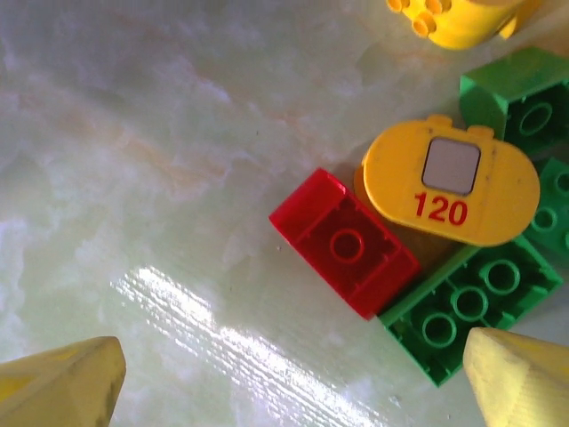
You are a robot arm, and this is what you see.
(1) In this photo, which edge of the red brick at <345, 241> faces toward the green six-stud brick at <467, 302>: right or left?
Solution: right
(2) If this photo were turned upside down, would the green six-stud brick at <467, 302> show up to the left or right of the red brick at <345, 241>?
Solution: left
